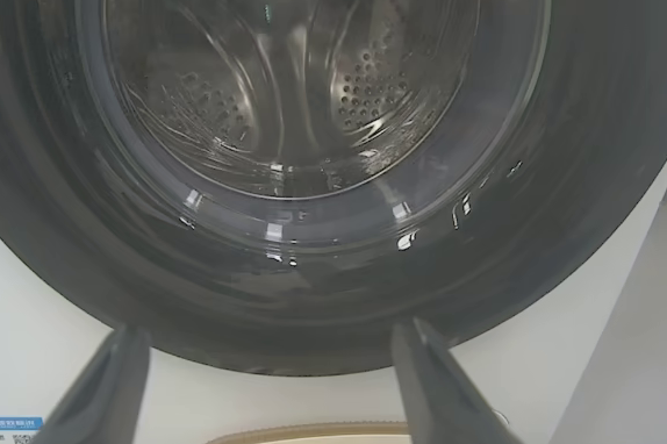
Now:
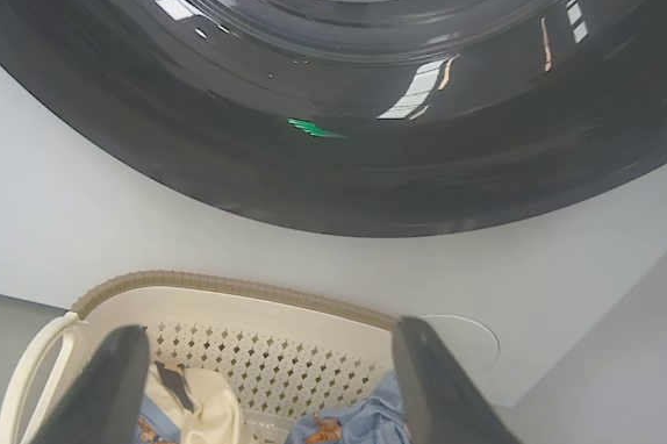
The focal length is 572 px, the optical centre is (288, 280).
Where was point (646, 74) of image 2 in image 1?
[545, 213]
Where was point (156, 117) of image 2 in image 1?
[210, 323]
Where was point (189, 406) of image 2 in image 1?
out of view
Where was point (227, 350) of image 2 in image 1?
out of view
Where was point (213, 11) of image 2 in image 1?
[234, 238]
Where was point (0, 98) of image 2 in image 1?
[78, 334]
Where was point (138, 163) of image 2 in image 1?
[200, 358]
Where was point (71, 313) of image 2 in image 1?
out of view
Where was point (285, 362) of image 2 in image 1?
out of view
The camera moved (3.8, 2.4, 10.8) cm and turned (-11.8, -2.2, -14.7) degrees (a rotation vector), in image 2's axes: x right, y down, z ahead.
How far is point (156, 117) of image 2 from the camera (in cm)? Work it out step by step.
Same point in image 1: (210, 323)
Lens distortion: small
Without the rotation = (210, 323) rotated by (11.8, 2.2, 14.7) degrees = (238, 187)
Disparity in x = 238 − 156 = 82 px
Pixels from centre = 238 − 288 = -50 px
Depth = (focal length × move right − pixels from centre × move ahead) ÷ disparity = (572 × 3.8 − (-50) × 10.8) ÷ 82 = (2173.6 − (-540)) ÷ 82 = 2713.6 ÷ 82 = 33.1 cm
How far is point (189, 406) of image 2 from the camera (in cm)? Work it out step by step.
Same point in image 1: out of view, so can't triangulate
Depth by eye ≈ 40.1 cm
